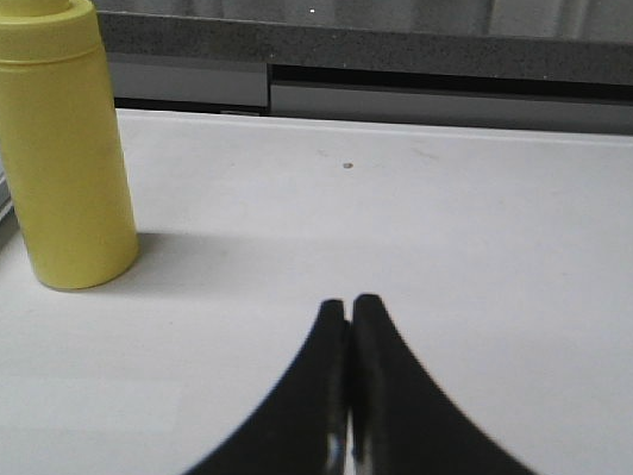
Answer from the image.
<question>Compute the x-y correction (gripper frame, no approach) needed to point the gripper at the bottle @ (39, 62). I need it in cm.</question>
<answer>You'd go 15.4 cm to the left and 2.5 cm up.</answer>
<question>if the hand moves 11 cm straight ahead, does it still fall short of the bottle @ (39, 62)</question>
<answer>Yep</answer>
